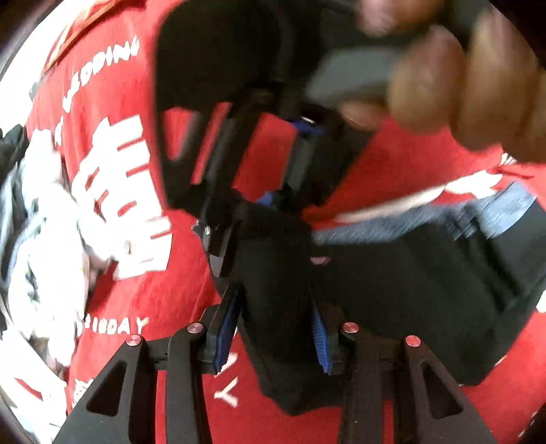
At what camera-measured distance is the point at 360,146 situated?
3.90 inches

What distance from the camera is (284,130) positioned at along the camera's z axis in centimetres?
24.6

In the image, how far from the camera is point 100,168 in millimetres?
284

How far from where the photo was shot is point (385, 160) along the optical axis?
24.7 cm

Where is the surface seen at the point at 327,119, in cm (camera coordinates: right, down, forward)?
(2.3, -4.9, 8.0)

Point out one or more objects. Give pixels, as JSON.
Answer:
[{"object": "grey-blue knitted waistband", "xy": [375, 231]}]

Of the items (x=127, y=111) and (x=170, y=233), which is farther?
(x=170, y=233)

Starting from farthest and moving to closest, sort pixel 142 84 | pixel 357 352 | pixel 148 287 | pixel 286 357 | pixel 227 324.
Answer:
pixel 148 287 → pixel 142 84 → pixel 286 357 → pixel 227 324 → pixel 357 352

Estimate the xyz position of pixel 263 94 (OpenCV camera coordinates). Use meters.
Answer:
(-0.004, -0.047, 0.061)

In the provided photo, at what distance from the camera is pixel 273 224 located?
0.101 metres

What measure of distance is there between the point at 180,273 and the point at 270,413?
26.3 centimetres

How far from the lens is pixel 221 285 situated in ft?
0.409

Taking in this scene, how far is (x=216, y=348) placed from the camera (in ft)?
0.228

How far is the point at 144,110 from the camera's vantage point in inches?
9.98

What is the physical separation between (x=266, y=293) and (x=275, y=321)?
1.7 cm

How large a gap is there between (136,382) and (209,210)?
74 mm

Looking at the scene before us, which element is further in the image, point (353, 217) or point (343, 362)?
point (353, 217)

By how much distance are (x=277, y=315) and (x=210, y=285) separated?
0.722 ft
